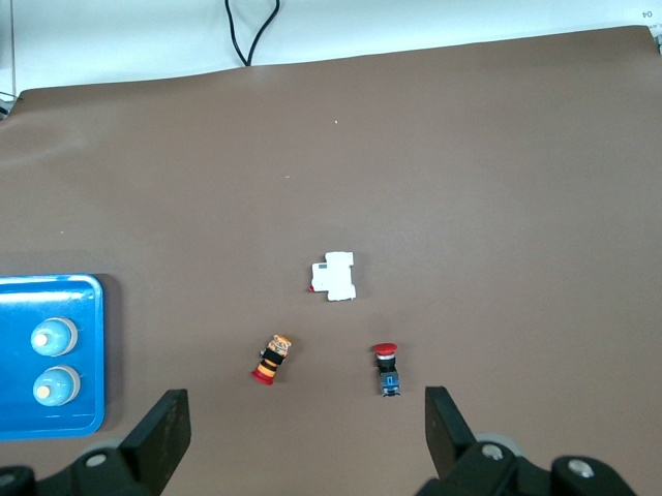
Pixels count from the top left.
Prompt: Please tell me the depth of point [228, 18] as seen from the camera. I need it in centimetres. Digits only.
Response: 71

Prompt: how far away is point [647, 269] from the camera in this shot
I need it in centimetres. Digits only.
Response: 67

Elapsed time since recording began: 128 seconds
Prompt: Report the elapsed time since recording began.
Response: 128 seconds

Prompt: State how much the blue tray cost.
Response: can't tell from the photo

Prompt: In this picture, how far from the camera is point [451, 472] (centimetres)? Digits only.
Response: 10

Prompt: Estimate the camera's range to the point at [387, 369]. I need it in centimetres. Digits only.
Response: 63

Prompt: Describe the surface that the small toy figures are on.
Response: They are on a plain, matte brown surface.

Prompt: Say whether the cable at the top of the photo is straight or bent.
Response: bent

